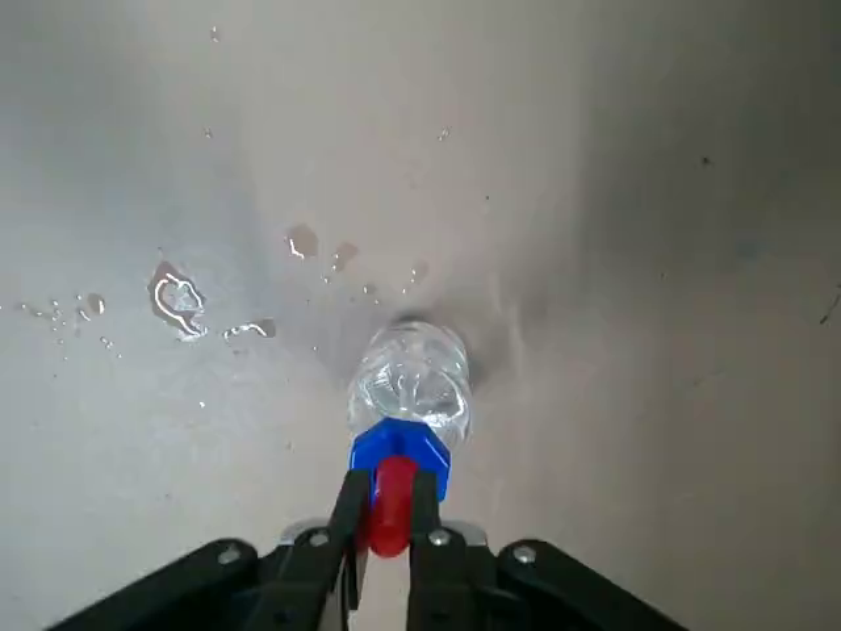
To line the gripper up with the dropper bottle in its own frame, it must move two centimetres up.
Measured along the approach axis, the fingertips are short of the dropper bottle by six centimetres.
